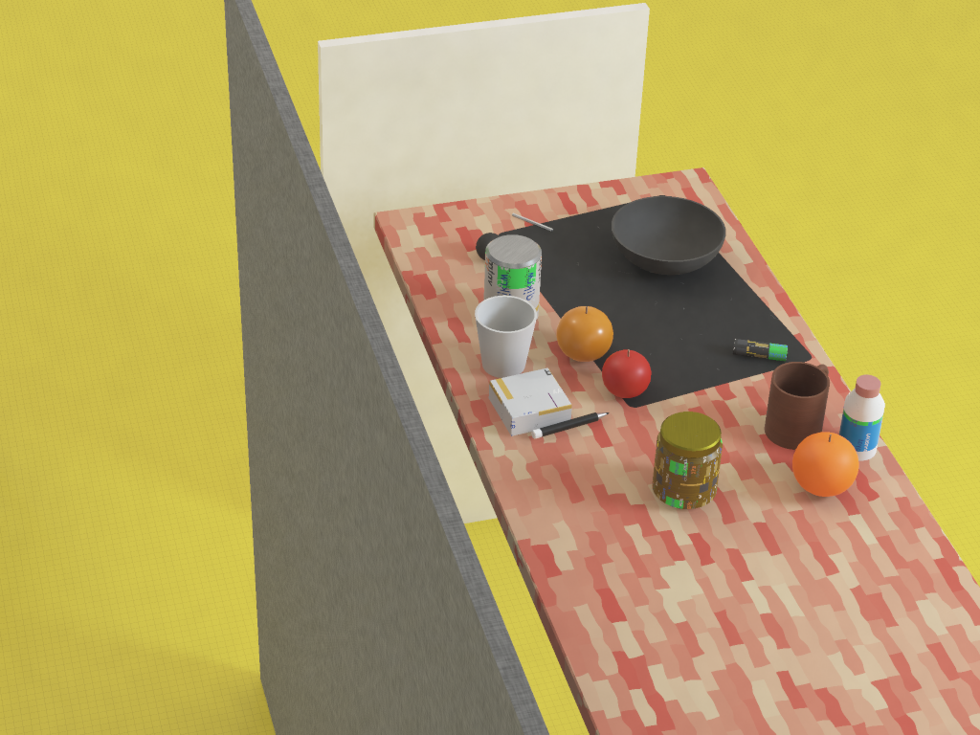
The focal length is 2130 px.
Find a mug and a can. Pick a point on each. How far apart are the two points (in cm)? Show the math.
Mug: pixel (796, 403), depth ≈ 261.3 cm
Can: pixel (513, 269), depth ≈ 276.3 cm
Difference in the image plane ≈ 38.7 cm
Depth difference = 276.3 − 261.3 = 15.0 cm
Total distance = √(difference in the image plane² + depth difference²) = √(38.7² + 15.0²) = 41.5 cm
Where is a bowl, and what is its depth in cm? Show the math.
Position in the image: (668, 233)
Edges: (612, 235), (724, 235)
Apparent span = 724 − 612 = 112 px
Real span ≈ 15.5 cm
Distance from the camera = focal length × real span / apparent span = 2130 × 15.5 / 112 = 294.8 cm
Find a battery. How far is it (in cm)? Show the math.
Position in the image: (760, 349)
Edges: (734, 346), (786, 353)
Apparent span = √((786 − 734)² + (353 − 346)²) = 52 px
Real span ≈ 6.9 cm
Distance from the camera = focal length × real span / apparent span = 2130 × 6.9 / 52 = 282.6 cm
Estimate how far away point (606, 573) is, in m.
2.48
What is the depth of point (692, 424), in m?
2.54
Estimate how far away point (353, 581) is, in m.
2.47
